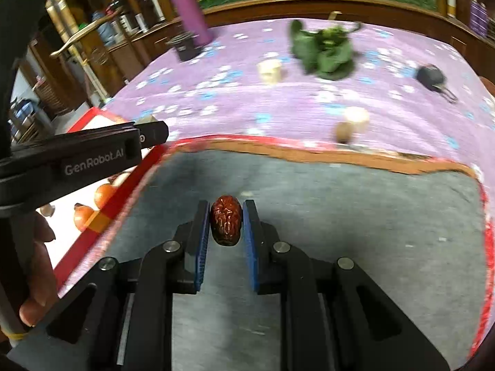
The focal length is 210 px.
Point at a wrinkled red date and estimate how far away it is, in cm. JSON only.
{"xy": [225, 225], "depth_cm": 10.9}
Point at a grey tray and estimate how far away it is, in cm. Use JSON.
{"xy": [346, 202], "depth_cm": 15.2}
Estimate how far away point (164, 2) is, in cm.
114.3
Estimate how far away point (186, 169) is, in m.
0.224
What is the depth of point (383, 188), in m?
0.146
